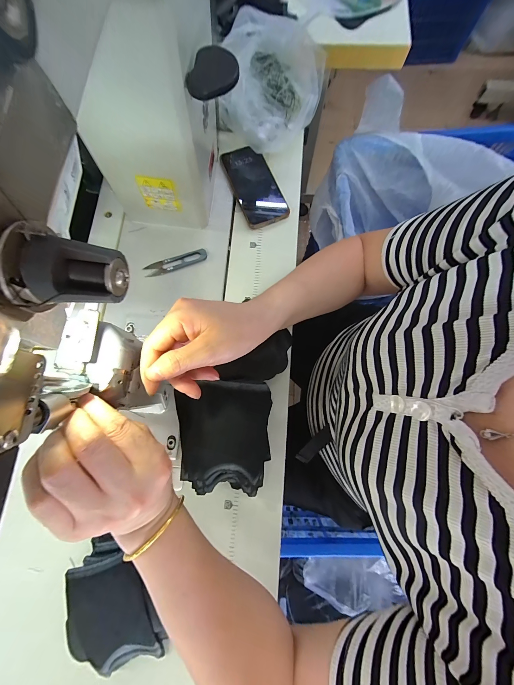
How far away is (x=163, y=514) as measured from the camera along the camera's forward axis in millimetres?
213

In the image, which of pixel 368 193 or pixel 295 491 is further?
pixel 368 193

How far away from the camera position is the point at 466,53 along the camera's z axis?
1675 mm

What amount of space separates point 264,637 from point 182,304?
0.30 metres

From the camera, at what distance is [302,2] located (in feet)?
1.55

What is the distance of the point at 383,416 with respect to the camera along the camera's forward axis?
23.3 cm

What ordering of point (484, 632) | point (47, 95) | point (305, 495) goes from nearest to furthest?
point (47, 95) → point (484, 632) → point (305, 495)

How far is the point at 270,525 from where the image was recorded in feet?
1.12

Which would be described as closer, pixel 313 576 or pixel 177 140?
pixel 177 140

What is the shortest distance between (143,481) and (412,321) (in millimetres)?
248

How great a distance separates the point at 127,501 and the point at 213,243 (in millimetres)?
373

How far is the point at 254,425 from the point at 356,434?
0.14 meters

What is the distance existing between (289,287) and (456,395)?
166 millimetres

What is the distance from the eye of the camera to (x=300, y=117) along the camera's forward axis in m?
0.44

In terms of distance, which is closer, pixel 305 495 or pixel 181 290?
pixel 181 290

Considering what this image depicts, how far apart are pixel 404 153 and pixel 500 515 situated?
0.87 metres

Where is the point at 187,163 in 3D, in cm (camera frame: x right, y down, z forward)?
(-8.6, -21.8, 29.4)

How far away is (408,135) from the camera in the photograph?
649 mm

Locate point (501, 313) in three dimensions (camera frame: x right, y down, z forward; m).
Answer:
(0.167, -0.021, 0.174)

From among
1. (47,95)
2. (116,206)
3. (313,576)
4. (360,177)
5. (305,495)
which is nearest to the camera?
(47,95)

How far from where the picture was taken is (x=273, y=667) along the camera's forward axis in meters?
0.21

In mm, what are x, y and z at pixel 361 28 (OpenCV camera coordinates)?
(230, -696, 534)

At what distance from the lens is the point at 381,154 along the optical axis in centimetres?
69.0
